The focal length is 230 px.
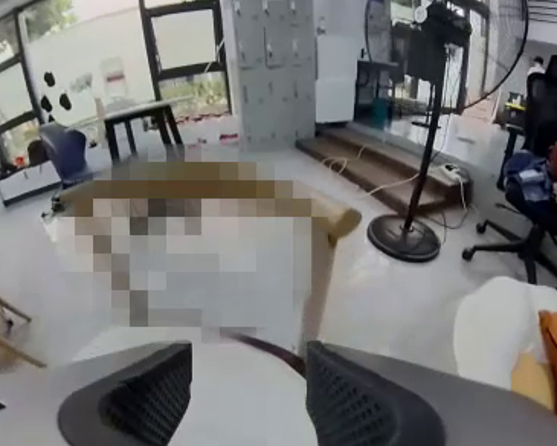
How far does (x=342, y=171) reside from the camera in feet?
7.011

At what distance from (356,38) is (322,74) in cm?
120.0

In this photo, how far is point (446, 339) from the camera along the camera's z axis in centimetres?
77.9

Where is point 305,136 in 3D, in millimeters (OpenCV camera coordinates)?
(386, -1165, 3041)

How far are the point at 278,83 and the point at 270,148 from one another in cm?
82.7

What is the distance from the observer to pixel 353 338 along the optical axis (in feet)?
2.705

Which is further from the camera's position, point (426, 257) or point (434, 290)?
point (426, 257)

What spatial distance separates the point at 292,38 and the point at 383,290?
2.799 metres

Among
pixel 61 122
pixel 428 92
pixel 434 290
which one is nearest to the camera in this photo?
pixel 434 290

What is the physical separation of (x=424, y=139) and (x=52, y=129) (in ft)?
11.090

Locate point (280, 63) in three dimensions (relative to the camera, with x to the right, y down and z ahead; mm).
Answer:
(60, -1879, 2427)

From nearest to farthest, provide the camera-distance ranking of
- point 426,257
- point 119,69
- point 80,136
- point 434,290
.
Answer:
1. point 434,290
2. point 426,257
3. point 80,136
4. point 119,69

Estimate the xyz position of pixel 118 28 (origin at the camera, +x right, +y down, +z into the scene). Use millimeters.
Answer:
(-2043, -2653, 2093)

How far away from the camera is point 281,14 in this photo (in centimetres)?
212.4

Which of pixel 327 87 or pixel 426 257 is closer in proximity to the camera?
pixel 426 257

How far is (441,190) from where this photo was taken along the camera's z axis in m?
1.568

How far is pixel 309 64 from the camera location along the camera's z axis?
2547 mm

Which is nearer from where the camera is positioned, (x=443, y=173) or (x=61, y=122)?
(x=443, y=173)

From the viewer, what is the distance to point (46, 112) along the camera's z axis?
2173 millimetres

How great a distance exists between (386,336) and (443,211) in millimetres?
1232

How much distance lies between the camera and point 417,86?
4.171 m

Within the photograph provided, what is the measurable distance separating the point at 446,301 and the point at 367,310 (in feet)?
1.331

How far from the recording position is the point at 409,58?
324.1 centimetres
